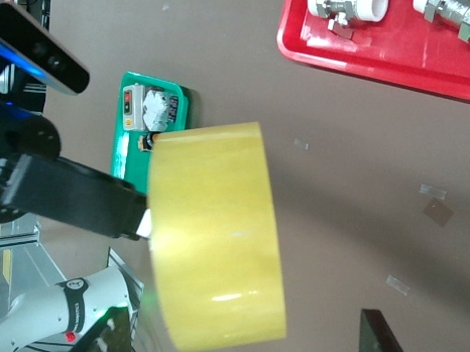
Please estimate the fingertips' distance from the tray at pixel (407, 51).
(a) 26 cm (b) 66 cm (c) 42 cm (d) 17 cm
Answer:
c
